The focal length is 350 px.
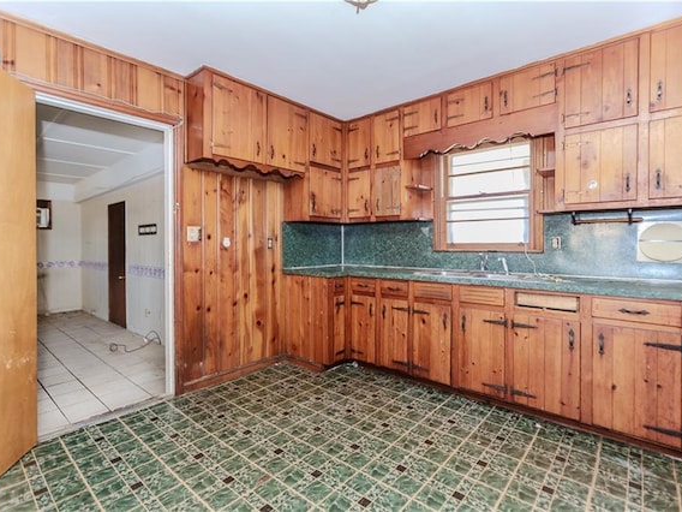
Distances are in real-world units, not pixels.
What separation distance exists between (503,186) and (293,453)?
2.84 m

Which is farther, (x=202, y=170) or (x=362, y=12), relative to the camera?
(x=202, y=170)

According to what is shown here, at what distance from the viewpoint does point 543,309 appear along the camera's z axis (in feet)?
8.17

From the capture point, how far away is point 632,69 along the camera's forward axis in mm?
2368

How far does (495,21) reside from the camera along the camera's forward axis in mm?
2246

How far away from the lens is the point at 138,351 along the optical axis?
14.3 ft

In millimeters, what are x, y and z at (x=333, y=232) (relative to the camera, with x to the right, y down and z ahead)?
(-94, -300, 4534)

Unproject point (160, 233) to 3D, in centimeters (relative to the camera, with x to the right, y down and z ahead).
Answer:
(-233, -29, 467)

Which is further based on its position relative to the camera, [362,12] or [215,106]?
[215,106]

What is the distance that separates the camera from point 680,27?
7.19ft

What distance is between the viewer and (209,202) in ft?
10.8

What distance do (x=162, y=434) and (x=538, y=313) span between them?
2.75 m

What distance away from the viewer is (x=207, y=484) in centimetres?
192

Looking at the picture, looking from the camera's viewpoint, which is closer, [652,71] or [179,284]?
[652,71]

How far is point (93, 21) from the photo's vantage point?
231 cm

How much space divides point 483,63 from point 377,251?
7.22 feet

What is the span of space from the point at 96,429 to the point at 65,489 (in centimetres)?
66

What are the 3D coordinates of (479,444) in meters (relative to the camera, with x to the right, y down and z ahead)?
(0.89, 1.21, 2.24)

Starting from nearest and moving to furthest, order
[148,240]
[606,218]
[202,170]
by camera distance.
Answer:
[606,218], [202,170], [148,240]

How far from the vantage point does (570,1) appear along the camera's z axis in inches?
80.7

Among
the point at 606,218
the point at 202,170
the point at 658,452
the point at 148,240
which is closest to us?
the point at 658,452

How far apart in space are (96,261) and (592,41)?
25.7 feet

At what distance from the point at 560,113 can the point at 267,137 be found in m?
2.48
